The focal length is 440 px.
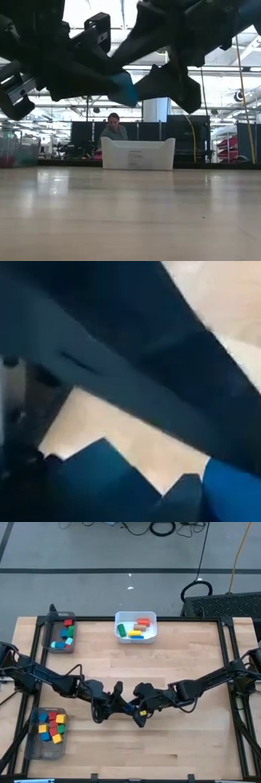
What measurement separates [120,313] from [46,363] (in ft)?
0.060

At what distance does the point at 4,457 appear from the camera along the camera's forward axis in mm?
144

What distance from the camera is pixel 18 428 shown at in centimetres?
14.2

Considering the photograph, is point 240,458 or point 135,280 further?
point 135,280

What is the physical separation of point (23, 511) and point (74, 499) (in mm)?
14

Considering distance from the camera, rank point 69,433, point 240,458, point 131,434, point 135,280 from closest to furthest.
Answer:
point 240,458, point 135,280, point 131,434, point 69,433

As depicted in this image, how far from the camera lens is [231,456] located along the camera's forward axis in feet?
0.266

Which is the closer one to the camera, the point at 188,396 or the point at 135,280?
the point at 188,396

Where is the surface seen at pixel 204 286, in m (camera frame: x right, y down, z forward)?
(0.068, -0.095, 0.398)

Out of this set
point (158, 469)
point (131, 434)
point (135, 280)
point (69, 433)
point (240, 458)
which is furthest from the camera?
point (69, 433)

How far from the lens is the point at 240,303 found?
0.340 meters

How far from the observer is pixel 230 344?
0.327 metres

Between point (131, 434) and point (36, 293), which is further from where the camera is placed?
point (131, 434)

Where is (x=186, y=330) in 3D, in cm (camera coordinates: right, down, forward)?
(1.3, -1.3, 9.8)

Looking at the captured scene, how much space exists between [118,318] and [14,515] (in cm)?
6.8

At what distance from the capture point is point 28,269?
0.301ft

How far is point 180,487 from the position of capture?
92mm

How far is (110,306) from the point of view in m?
0.097

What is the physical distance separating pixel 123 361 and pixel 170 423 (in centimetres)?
1.5

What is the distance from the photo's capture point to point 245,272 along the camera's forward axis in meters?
0.352

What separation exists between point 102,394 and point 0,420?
56 millimetres

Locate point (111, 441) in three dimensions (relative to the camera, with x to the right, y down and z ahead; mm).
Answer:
(-15, 46, 410)
